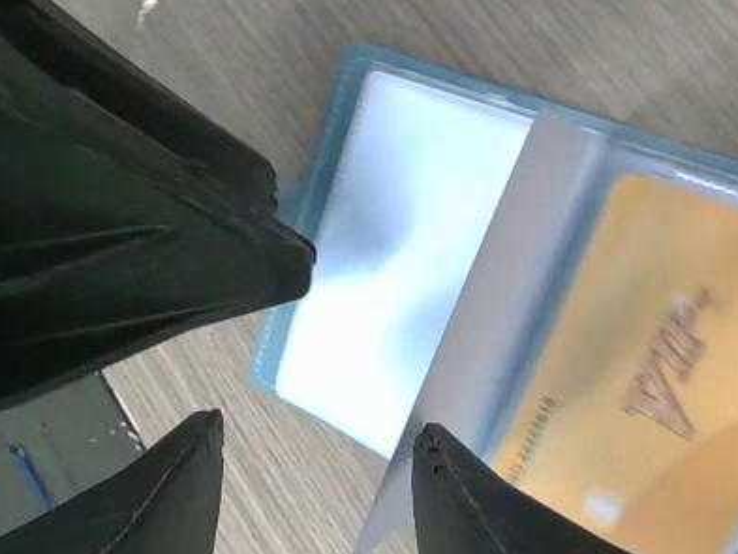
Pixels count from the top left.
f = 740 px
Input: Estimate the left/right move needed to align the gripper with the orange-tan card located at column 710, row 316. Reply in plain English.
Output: The TCP must translate sideways to align with the orange-tan card located at column 710, row 316, by 8.5 cm to the right.
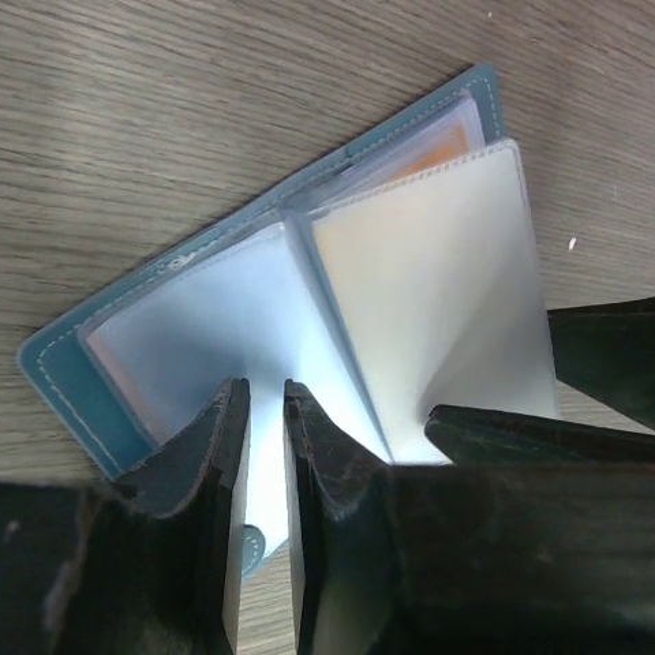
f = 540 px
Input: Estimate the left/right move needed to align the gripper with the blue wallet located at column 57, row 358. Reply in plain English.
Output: The TCP must translate sideways to align with the blue wallet located at column 57, row 358, by 4.9 cm to the left.
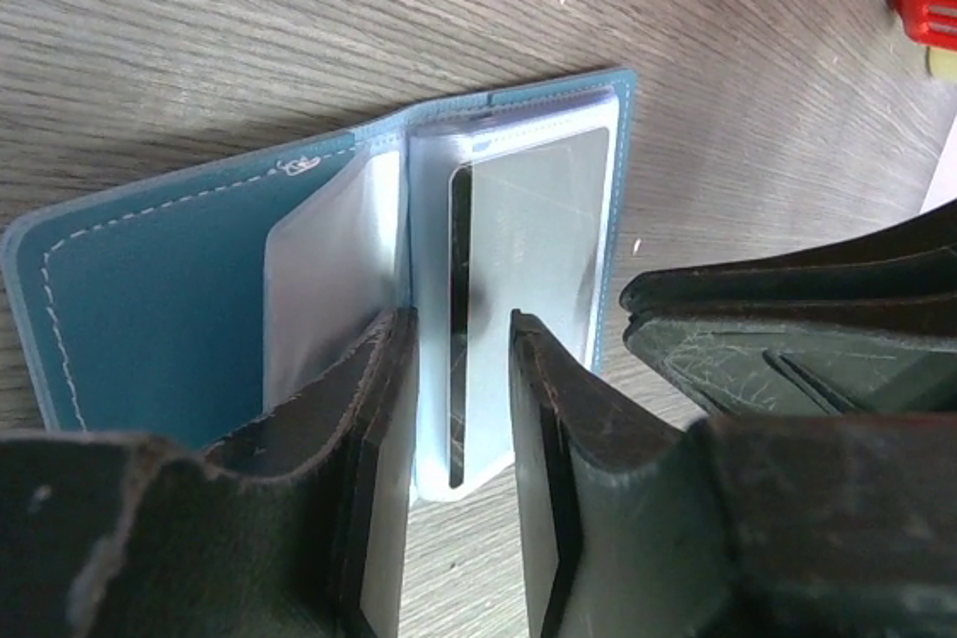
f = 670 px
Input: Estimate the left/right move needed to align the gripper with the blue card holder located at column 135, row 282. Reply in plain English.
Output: The TCP must translate sideways to align with the blue card holder located at column 135, row 282, by 5.2 cm to the left.
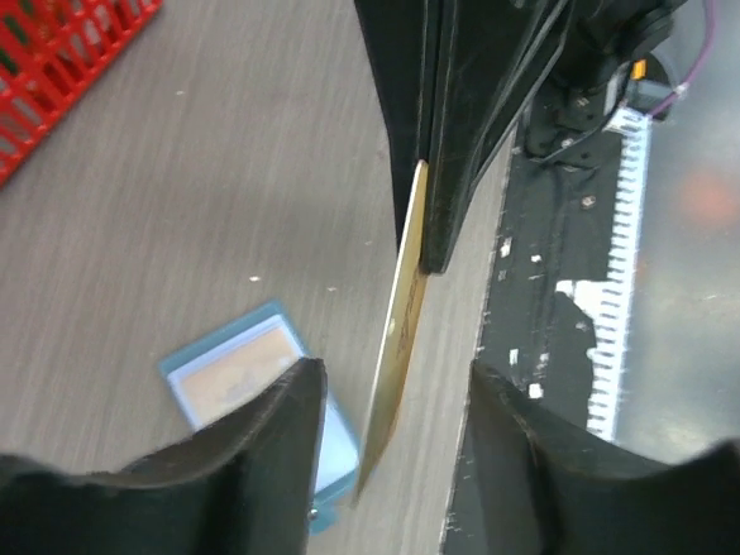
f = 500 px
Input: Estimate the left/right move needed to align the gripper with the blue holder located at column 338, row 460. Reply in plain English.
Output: The TCP must translate sideways to align with the blue holder located at column 338, row 460, by 4.7 cm to the left.
